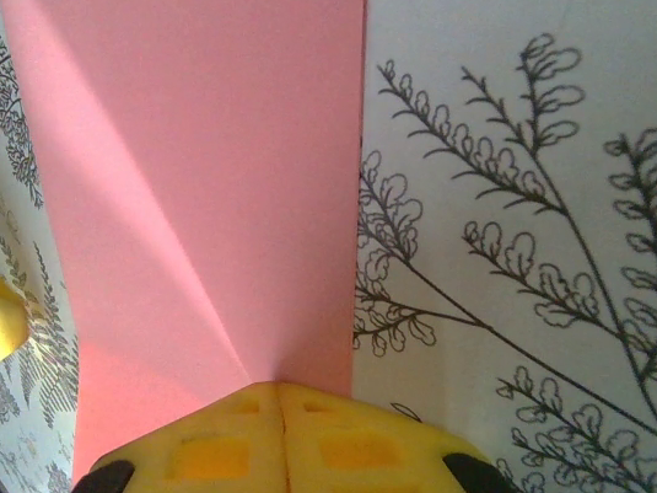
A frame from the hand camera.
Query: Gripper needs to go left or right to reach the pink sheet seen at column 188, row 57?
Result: left
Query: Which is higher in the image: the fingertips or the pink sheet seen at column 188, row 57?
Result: the pink sheet seen at column 188, row 57
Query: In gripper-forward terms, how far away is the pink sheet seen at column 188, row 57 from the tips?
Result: 0.015 m
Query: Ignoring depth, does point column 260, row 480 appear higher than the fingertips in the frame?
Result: no
